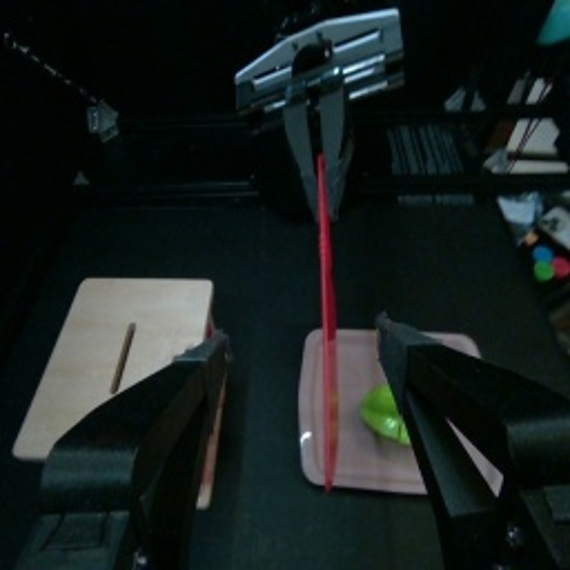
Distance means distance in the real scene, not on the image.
<question>So how far is point 292,214 from point 107,221?</question>
<answer>About 321 mm.</answer>
<question>distance from camera to point 315,392?</question>
<answer>About 438 mm.</answer>
<question>distance point 519,192 and point 315,392</question>
<answer>About 533 mm.</answer>
